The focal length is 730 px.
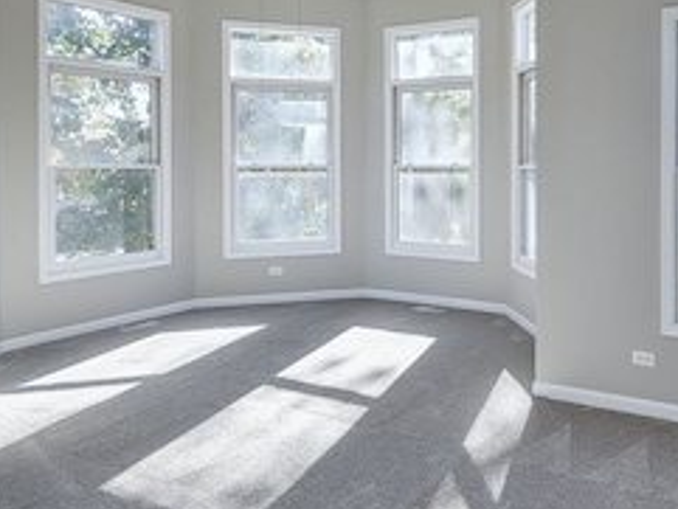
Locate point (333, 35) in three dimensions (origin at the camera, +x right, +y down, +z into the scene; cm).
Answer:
(1, -202, 664)

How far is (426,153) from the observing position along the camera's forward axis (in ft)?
21.4

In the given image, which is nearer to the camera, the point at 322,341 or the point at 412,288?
the point at 322,341

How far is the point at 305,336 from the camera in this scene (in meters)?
5.66

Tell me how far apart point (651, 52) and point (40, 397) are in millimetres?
3876

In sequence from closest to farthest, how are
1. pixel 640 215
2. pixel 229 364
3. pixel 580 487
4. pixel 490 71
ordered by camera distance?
pixel 580 487, pixel 640 215, pixel 229 364, pixel 490 71

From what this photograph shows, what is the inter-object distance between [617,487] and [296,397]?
1.93m

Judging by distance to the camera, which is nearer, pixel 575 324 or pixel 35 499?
pixel 35 499

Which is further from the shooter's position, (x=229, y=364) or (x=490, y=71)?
(x=490, y=71)

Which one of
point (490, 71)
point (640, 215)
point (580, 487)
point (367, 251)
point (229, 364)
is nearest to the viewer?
point (580, 487)

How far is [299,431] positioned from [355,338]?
5.75ft

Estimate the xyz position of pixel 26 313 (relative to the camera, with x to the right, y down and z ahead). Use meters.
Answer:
(-2.08, 0.37, 5.72)

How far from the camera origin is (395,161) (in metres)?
6.69

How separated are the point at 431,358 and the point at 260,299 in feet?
7.61

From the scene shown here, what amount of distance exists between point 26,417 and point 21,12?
276cm

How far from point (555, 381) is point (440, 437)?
89 cm

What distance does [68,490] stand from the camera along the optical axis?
3379 mm

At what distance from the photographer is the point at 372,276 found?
23.0 feet

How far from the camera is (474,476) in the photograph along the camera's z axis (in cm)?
322

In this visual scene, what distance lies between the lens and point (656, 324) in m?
3.70

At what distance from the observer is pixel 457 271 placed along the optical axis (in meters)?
6.41

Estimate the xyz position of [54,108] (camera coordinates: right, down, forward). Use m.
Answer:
(-1.96, -1.09, 5.70)

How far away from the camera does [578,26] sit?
3795 mm
